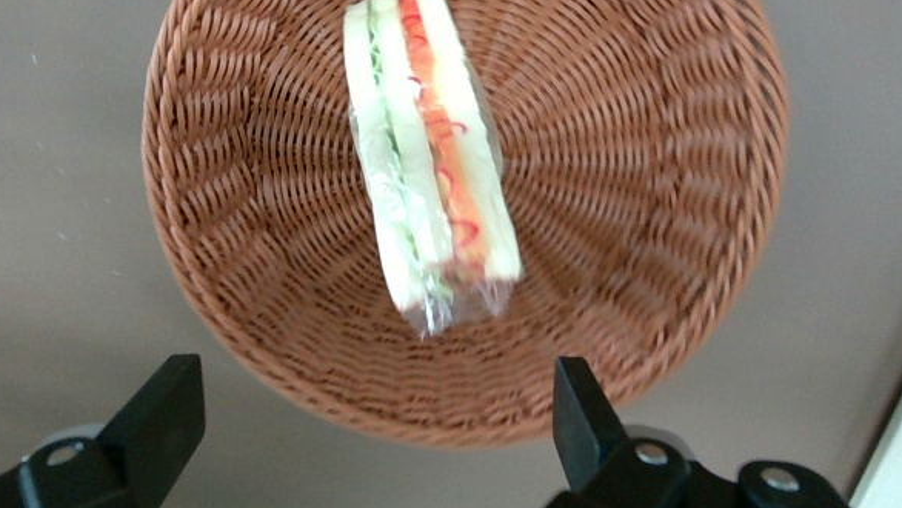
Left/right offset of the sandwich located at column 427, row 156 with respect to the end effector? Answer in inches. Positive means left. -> -0.5
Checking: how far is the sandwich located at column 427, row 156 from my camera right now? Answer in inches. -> 8.9
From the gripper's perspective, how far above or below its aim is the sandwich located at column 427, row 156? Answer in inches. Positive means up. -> 1.9
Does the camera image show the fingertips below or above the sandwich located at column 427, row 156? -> below
